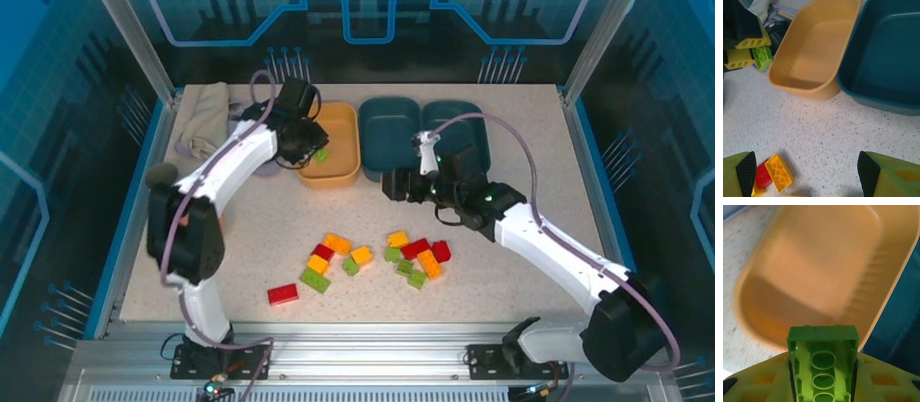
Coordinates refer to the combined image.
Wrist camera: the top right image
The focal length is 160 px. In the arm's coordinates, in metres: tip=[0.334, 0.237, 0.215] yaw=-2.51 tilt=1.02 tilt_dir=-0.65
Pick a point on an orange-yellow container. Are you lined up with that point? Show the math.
Orange-yellow container: at (815, 45)
Where the gripper would land, going straight down: (859, 177)
Offset right in the picture ≈ -0.058 m
Offset up in the picture ≈ 0.305 m
Picture right, in the arm's axes = (cos(yaw), sin(yaw)) = (cos(-2.51), sin(-2.51)) = (-0.807, -0.590)
Picture up, in the arm's axes = (-sin(yaw), cos(yaw)) = (0.590, -0.807)
Move = offset right × picture right + offset up × picture up = -0.058 × (-0.807, -0.590) + 0.305 × (0.590, -0.807) = (0.227, -0.212) m
Goal = tip + move = (0.334, 0.237) + (0.227, -0.212) = (0.561, 0.025) m
Length of the move = √(0.227² + (-0.212)²) = 0.311 m
Lined up (within 0.02 m)? 0.311 ≥ 0.02, so no
